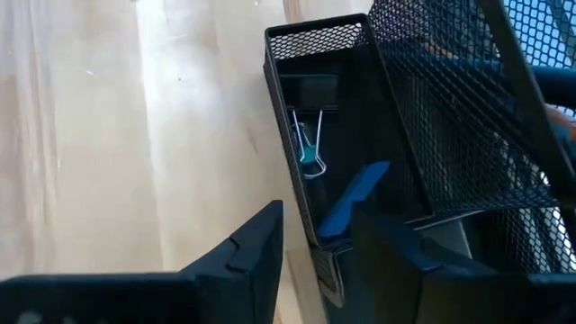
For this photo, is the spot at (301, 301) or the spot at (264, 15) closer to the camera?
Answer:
spot at (301, 301)
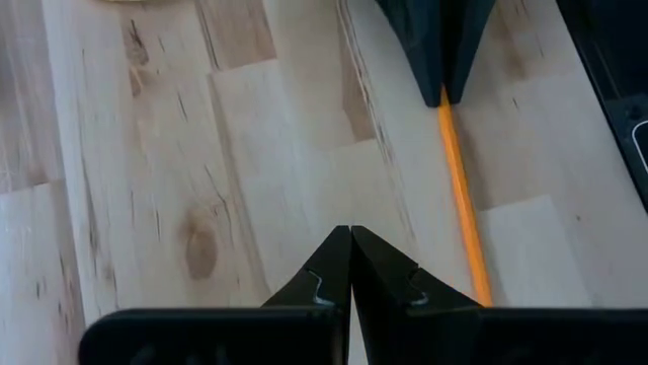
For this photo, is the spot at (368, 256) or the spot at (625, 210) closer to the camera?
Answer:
spot at (368, 256)
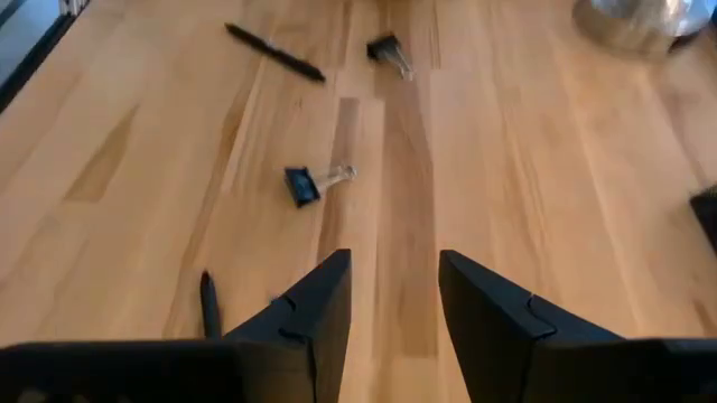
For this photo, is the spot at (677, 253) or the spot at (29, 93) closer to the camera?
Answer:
spot at (677, 253)
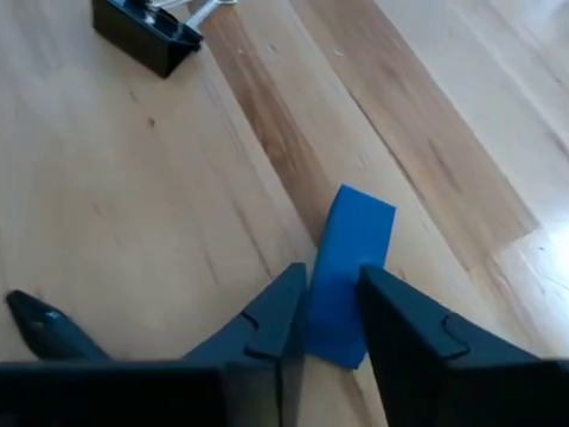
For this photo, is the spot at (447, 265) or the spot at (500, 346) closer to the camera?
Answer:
spot at (500, 346)
